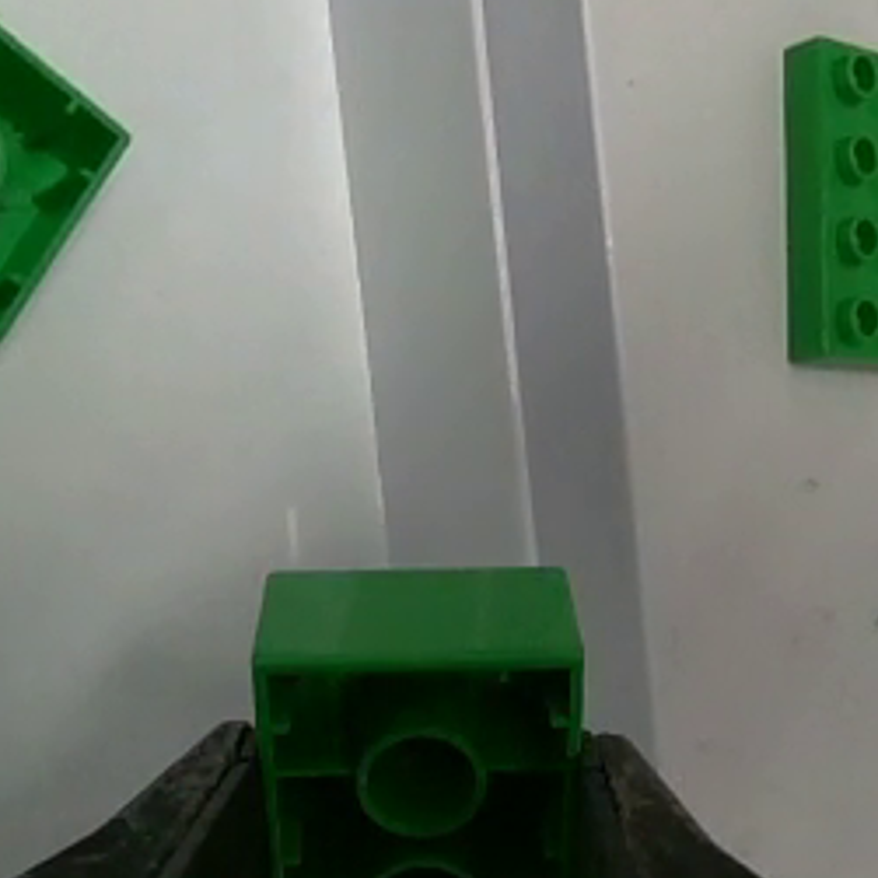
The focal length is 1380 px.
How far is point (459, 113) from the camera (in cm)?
19.0
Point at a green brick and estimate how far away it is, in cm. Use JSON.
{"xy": [855, 103], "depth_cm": 27.2}
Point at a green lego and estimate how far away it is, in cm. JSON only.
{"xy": [418, 697], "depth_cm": 13.3}
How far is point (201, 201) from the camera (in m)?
0.20
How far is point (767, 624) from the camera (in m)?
0.28
